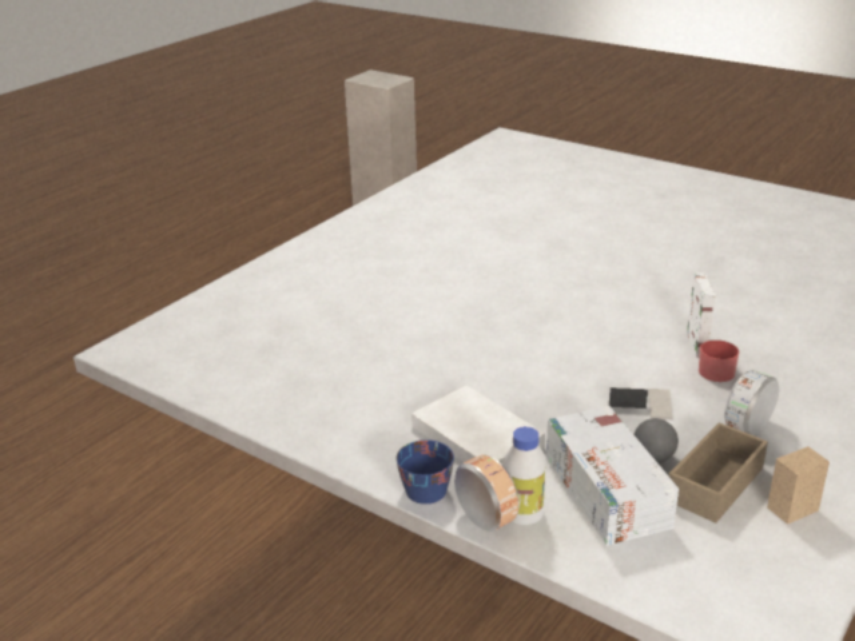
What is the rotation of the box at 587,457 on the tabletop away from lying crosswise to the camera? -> 72 degrees
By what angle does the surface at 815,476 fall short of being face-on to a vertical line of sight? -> 89 degrees
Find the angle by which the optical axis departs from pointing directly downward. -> 60 degrees
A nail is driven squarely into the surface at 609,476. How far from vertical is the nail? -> 0 degrees
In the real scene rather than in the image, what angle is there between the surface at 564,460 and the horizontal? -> 90 degrees
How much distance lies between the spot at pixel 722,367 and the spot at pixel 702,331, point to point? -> 7 cm
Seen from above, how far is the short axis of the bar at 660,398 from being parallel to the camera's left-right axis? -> 9 degrees
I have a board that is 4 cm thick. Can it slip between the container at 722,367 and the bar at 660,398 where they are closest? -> Yes
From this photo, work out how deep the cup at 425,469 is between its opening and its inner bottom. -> 5 cm
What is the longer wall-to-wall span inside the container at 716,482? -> 12 cm
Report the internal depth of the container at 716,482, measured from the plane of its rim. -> 4 cm
